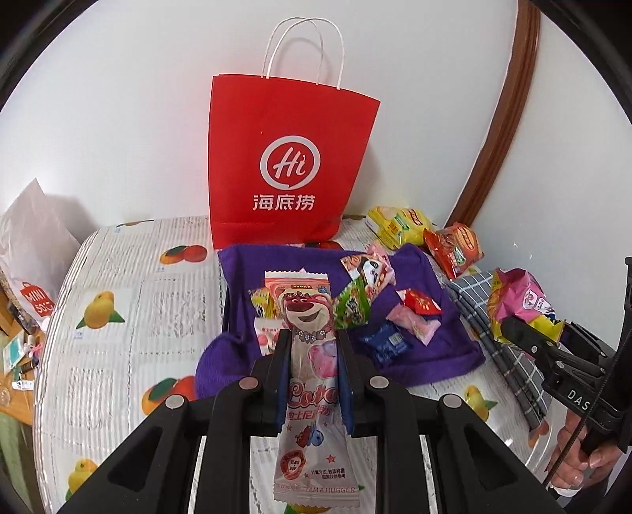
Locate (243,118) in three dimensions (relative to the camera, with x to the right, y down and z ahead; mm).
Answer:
(-82, -188, 241)

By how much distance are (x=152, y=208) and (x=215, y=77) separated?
0.296 meters

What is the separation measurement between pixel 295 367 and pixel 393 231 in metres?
0.422

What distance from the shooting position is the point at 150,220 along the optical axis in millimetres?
401

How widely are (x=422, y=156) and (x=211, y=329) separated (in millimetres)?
567

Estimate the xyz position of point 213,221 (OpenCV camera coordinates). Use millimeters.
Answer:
(-151, -81, 344)

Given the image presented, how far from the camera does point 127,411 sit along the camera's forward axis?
16.8 cm

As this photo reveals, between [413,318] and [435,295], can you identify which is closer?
[413,318]

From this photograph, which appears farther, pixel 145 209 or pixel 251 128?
pixel 145 209

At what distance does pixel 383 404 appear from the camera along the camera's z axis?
67 mm

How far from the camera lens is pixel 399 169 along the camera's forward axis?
503 millimetres

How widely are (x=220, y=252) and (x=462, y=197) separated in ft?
2.270

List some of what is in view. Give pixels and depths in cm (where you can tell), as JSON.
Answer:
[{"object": "purple cloth basket", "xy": [435, 356]}, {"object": "fruit-print cover", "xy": [119, 316], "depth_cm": 24.3}, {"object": "white bag", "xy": [32, 245]}, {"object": "red paper bag", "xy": [288, 166], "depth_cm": 31.0}, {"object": "long pink bear snack packet", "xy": [312, 356], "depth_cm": 9.8}]

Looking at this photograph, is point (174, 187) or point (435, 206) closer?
point (174, 187)

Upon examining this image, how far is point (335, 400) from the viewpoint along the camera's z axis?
0.304 ft

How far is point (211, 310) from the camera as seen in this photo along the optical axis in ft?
0.954

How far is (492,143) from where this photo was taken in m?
0.466

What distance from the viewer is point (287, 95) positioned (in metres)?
0.234
